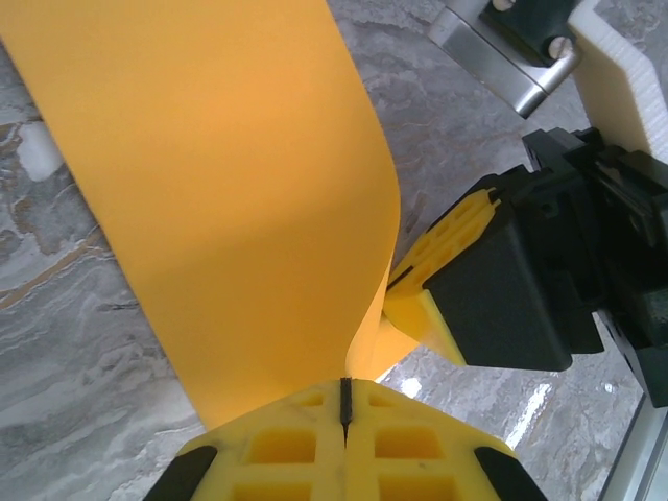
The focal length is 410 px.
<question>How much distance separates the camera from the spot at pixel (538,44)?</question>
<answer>About 107 mm</answer>
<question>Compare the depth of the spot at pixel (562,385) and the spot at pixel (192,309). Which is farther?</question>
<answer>The spot at pixel (562,385)</answer>
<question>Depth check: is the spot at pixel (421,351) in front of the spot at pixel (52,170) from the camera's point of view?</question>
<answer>No</answer>
